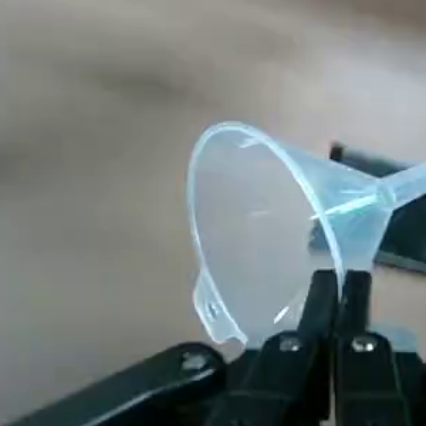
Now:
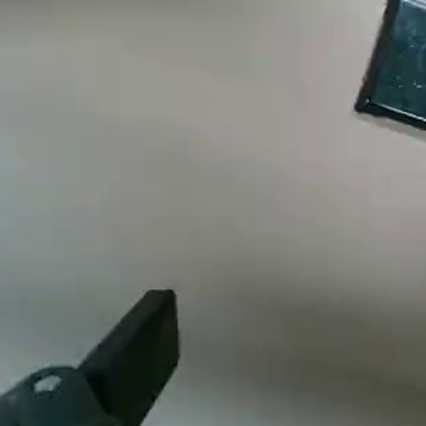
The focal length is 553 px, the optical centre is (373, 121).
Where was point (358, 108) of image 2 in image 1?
[312, 247]
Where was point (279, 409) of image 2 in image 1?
out of view
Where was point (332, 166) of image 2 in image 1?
hidden
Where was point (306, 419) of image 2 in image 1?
out of view
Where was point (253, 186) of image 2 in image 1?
hidden
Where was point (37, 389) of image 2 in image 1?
on the gripper
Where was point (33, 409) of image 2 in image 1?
on the gripper
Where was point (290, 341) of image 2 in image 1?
out of view
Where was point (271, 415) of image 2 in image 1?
out of view
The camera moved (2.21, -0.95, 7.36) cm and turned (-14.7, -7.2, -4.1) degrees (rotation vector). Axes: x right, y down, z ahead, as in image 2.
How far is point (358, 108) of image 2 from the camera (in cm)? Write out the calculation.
Same point in image 1: (312, 247)
Lens distortion: small
Corrected for the turn = (312, 247) rotated by (14.7, 7.2, 4.1) degrees = (379, 101)
Shift in x = 379 - 358 = 21 px
Pixels from centre = 379 - 373 = 6 px
Depth = (focal length * move right - pixels from centre * move ahead) / shift = (553 * 2.21 - 6 * 7.36) / 21 = (1222.13 - 44.16) / 21 = 1177.97 / 21 = 56.1 cm
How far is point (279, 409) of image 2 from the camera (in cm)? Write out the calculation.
Same point in image 1: out of view, so can't triangulate
Estimated depth ~ 47.7 cm
